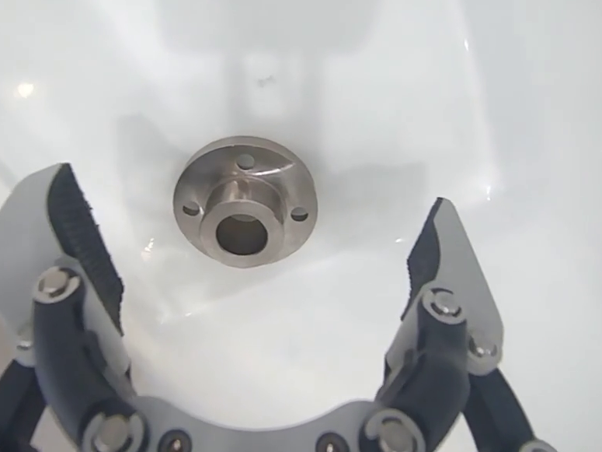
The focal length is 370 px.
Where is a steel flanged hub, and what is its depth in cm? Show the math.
Pixel: (246, 211)
Opposite edges: (172, 202), (317, 202)
Apparent size = 317 - 172 = 145 px
True size ≈ 5.4 cm
Distance from the camera = focal length × true size / apparent size = 370 × 5.4 / 145 = 13.8 cm
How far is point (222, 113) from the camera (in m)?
0.135
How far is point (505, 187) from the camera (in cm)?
14.0
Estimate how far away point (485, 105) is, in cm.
12.6
